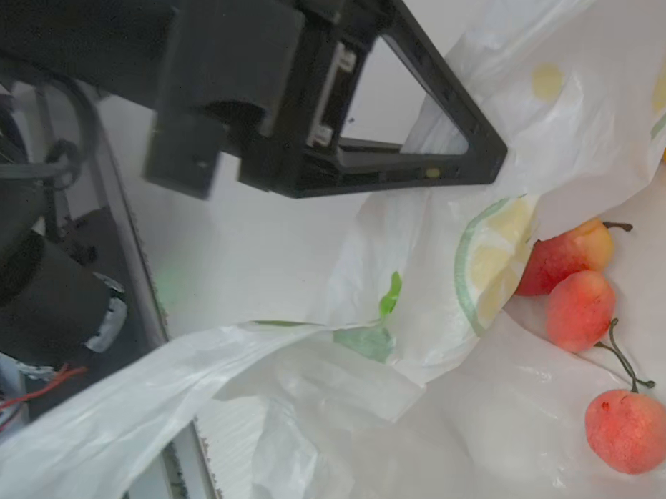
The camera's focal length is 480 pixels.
Depth comparison between the surface at (91, 211) and the surface at (545, 180): which is farther?
The surface at (91, 211) is further away.
Let me know the depth of the surface at (106, 331).
34.8 cm from the camera.
Find the real distance, not the image one, between the surface at (273, 275) and the surface at (545, 180).
21.9 cm or so.
Check whether the distance from the camera to the surface at (273, 275) exceeds 70 cm.
nope
